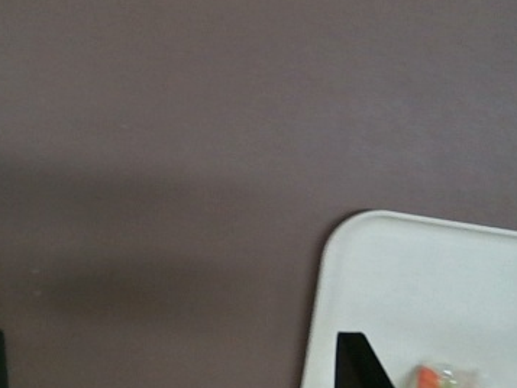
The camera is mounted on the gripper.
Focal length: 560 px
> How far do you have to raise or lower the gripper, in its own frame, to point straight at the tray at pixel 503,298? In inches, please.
Move 2.4 inches down.
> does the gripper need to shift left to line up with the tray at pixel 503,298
No.
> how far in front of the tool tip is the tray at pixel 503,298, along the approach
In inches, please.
That'd be 6.5 inches.
